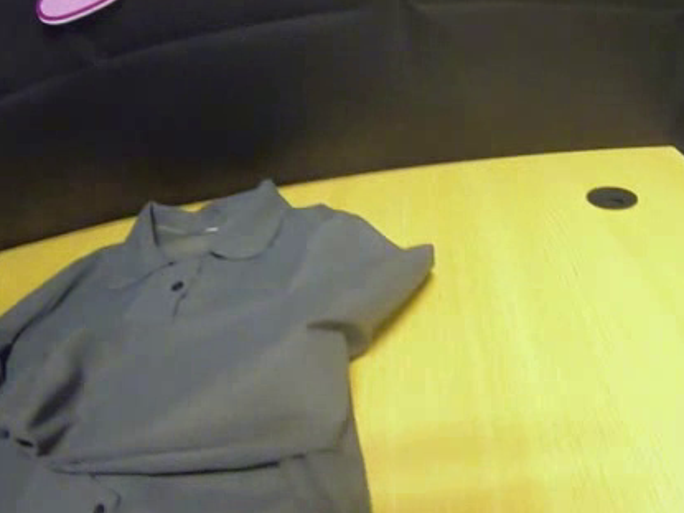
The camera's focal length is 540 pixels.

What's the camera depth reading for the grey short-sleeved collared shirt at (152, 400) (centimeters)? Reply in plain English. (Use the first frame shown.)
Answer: The distance from the camera to the grey short-sleeved collared shirt at (152, 400) is 36.0 centimeters.
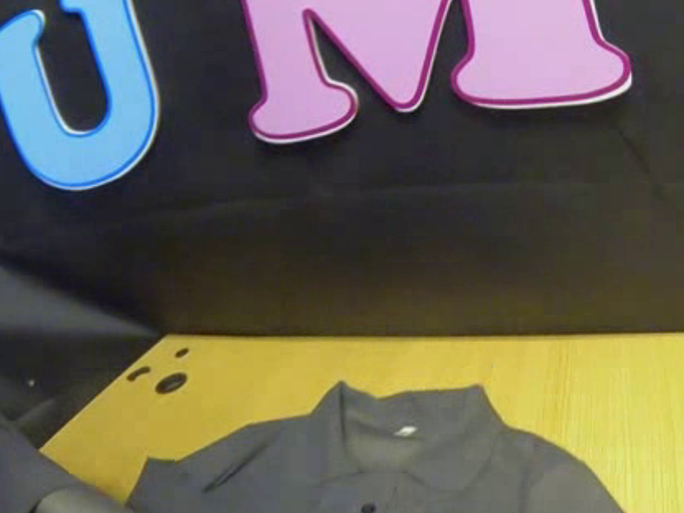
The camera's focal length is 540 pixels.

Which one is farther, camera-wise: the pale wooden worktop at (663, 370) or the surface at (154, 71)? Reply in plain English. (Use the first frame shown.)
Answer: Comparing the pale wooden worktop at (663, 370) with the surface at (154, 71), the object at greater depth is the surface at (154, 71).
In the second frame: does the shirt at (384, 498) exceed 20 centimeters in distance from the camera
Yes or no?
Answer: yes
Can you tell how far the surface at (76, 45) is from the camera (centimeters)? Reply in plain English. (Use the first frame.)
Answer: The distance from the camera to the surface at (76, 45) is 48.6 centimeters.
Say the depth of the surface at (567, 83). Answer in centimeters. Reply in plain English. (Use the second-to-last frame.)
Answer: The surface at (567, 83) sits 52.1 centimeters from the camera.
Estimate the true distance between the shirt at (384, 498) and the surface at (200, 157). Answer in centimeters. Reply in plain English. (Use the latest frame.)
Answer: The segment joining the shirt at (384, 498) and the surface at (200, 157) has a length of 43.8 centimeters.
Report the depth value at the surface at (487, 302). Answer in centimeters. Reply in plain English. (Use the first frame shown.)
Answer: The z-distance from the camera to the surface at (487, 302) is 39.2 centimeters.
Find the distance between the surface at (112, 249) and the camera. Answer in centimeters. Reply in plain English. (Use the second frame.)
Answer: The estimated depth of the surface at (112, 249) from the camera is 73.1 centimeters.
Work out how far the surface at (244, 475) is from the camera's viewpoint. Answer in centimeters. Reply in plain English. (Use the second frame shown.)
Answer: The estimated depth of the surface at (244, 475) from the camera is 49.6 centimeters.
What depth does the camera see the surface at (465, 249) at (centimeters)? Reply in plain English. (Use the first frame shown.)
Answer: The depth of the surface at (465, 249) is 46.1 centimeters.
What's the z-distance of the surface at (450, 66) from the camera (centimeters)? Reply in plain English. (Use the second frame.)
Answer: The surface at (450, 66) sits 42.0 centimeters from the camera.
